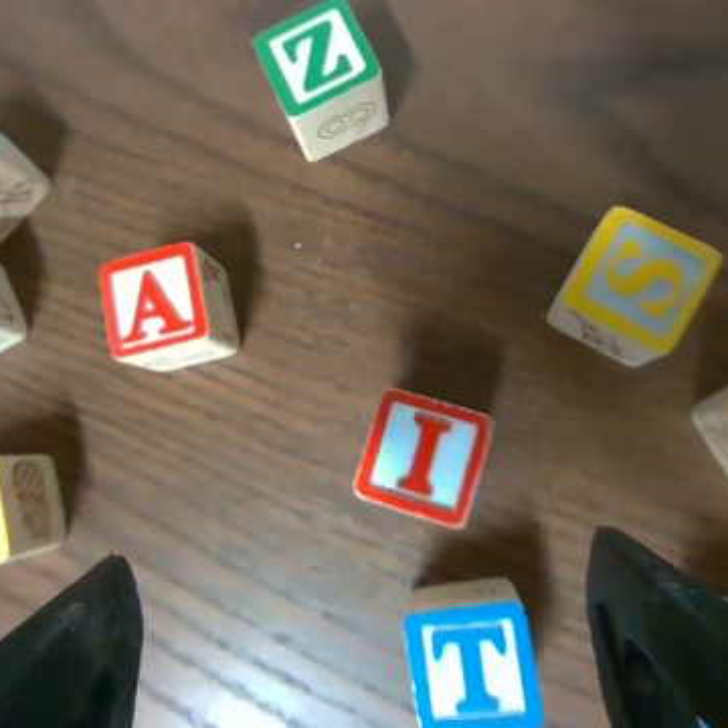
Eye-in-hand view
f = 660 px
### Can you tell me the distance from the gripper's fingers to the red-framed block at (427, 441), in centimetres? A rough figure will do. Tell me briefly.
8 cm away.

